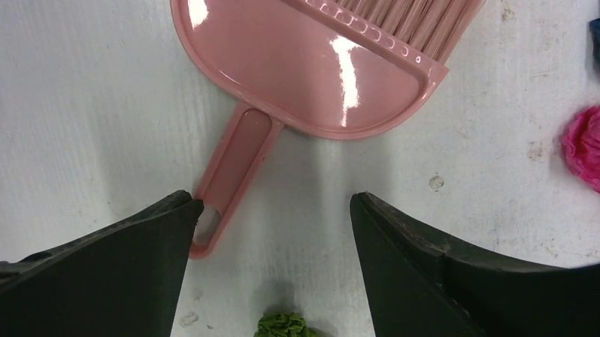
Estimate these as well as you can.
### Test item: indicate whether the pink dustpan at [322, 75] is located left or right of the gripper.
Right.

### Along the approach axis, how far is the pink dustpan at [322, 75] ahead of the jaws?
38 mm.

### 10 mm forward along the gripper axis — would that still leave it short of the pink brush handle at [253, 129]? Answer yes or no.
Yes.

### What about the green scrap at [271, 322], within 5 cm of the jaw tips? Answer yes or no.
No.

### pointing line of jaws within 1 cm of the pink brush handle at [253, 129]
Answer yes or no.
No.

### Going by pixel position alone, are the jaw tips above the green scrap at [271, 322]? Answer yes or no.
Yes.

